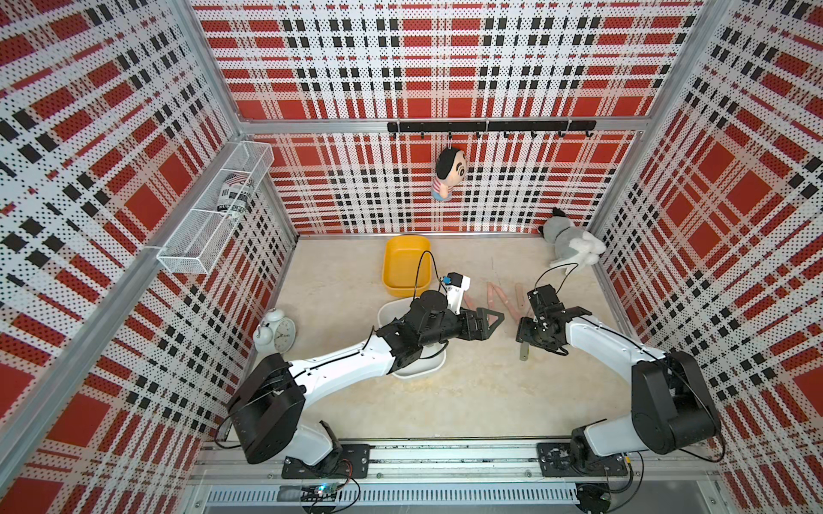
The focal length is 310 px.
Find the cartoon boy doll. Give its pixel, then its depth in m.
(451, 164), 0.920 m
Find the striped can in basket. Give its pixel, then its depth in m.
(236, 190), 0.762 m
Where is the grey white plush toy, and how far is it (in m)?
(576, 248), 1.044 m
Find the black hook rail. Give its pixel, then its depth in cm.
(504, 126), 90.8 cm
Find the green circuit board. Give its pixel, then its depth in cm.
(325, 491), 70.7 cm
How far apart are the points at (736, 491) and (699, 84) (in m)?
0.954
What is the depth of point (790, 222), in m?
0.583
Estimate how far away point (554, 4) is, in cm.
71.5
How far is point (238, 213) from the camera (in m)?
0.742
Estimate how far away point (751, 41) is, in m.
0.652
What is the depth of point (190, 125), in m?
0.753
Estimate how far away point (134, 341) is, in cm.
60.5
